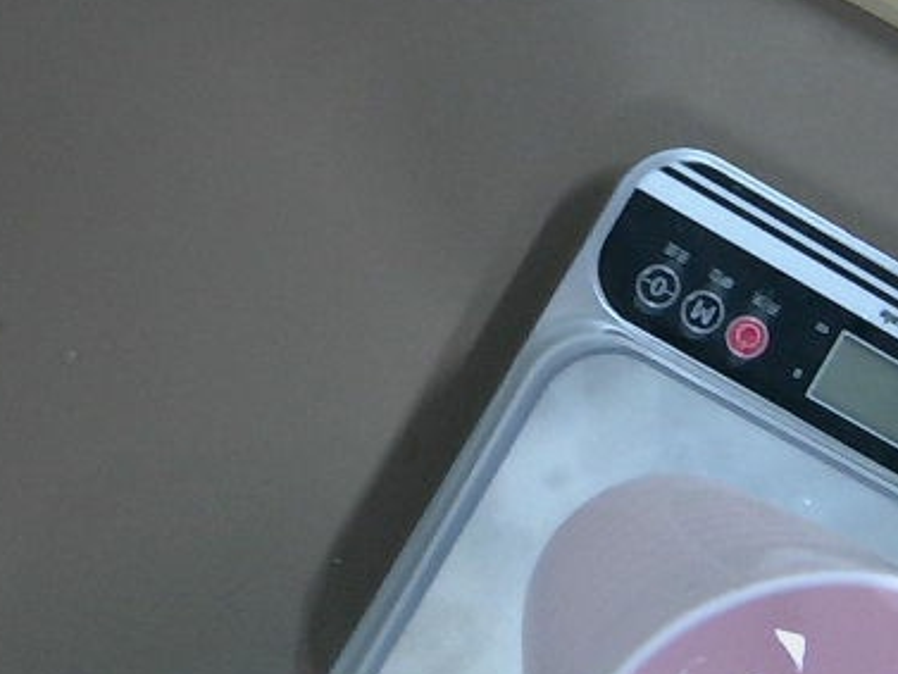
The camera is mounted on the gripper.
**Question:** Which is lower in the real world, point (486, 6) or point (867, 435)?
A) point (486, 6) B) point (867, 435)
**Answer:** A)

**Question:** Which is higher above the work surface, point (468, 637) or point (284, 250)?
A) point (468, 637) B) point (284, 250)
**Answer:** A)

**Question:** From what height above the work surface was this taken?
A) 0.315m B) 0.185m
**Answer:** A)

